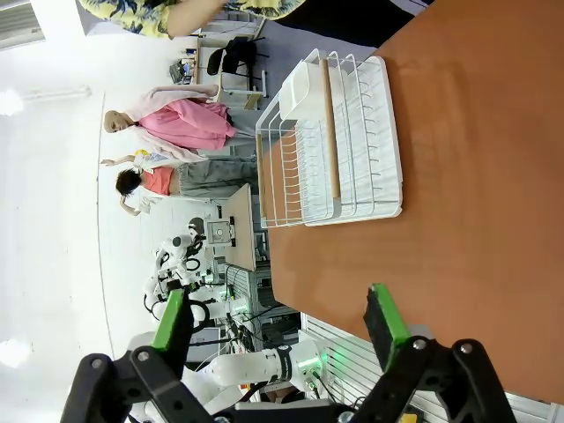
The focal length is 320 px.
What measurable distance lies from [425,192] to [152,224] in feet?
15.84

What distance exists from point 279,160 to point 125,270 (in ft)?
13.92

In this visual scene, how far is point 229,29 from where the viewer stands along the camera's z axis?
432.7cm

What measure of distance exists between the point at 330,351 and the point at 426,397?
44.0 centimetres

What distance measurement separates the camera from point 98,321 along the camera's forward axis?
422.3cm

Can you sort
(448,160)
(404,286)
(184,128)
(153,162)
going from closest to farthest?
(448,160) < (404,286) < (184,128) < (153,162)

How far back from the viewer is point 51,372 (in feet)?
11.99

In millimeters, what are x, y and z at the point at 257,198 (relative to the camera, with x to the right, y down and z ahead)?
(-171, -132, 2201)

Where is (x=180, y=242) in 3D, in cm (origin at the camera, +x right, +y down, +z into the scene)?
(-70.4, 17.1, 212.8)

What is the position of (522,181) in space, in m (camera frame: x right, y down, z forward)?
(0.291, -0.044, 0.312)

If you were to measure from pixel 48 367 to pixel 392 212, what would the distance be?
547.9cm

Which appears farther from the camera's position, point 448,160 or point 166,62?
point 166,62

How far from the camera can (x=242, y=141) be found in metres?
2.42

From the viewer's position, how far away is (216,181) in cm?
302.3

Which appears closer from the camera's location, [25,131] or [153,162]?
[153,162]

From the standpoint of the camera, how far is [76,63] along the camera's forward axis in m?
4.12

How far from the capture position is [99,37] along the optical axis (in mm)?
3862

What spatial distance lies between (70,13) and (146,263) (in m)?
3.99

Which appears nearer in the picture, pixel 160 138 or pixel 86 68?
pixel 160 138

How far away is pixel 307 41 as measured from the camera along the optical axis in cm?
300.4

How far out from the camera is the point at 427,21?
0.43 m

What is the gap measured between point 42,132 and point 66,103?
26.51 inches

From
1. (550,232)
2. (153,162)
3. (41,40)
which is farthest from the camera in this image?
(41,40)
